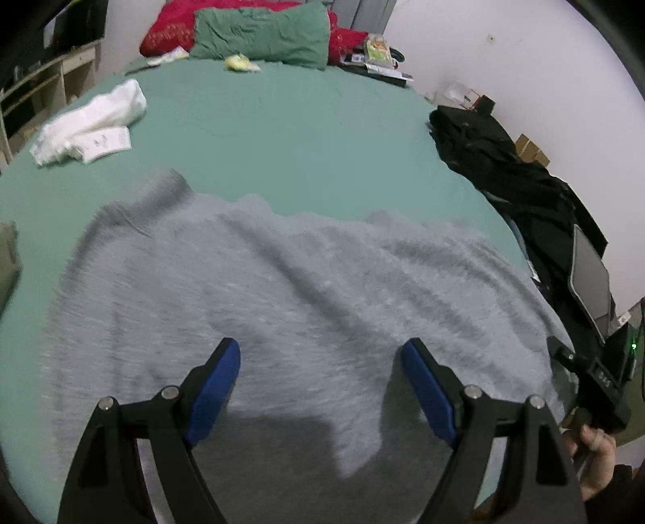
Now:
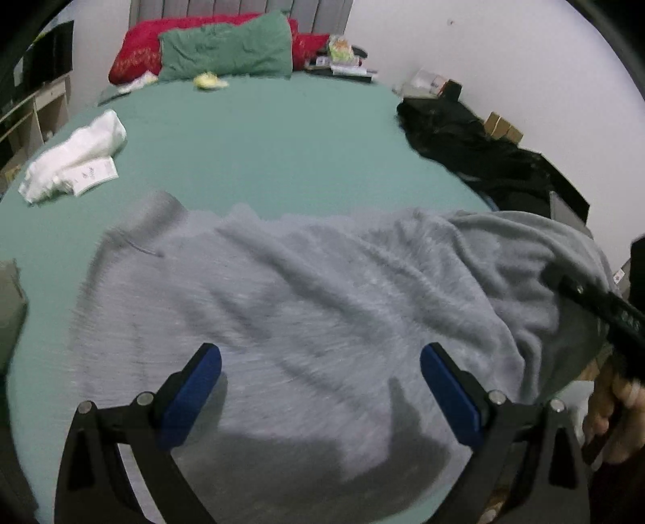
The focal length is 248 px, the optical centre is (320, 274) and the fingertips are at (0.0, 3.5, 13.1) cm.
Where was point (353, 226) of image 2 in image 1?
[376, 234]
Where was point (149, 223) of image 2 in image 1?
[151, 202]
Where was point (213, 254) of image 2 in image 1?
[213, 244]
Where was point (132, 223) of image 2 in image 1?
[133, 199]
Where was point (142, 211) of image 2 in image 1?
[145, 187]
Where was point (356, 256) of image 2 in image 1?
[374, 269]
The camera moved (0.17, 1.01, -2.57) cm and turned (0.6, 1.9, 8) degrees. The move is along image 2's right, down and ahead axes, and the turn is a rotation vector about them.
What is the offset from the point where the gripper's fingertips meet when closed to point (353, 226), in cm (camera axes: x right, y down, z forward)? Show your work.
Match in image 1: (376, 234)
Lens distortion: small
Without the rotation = (376, 234) rotated by (-0.6, -1.9, -8) degrees = (361, 230)
Shift in x = 361 - 353 = 8 px, too small to triangulate
Depth by eye ≈ 26.7 cm
Right of the camera ≈ 3.7 cm
Down from the camera ≈ -5.3 cm
Offset = (right, down, depth) - fingertips = (3.7, -5.3, 26.7) - (0.0, 3.5, 13.1) = (3.7, -8.8, 13.6) cm
Between the fingers? no
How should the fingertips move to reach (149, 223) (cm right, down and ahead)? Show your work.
Match in image 1: (151, 202)
Lens distortion: too large to triangulate
Depth by eye ≈ 21.7 cm
Right of the camera ≈ -18.4 cm
Down from the camera ≈ -5.4 cm
Offset = (right, down, depth) - fingertips = (-18.4, -5.4, 21.7) - (0.0, 3.5, 13.1) = (-18.4, -8.9, 8.6) cm
Between the fingers? no
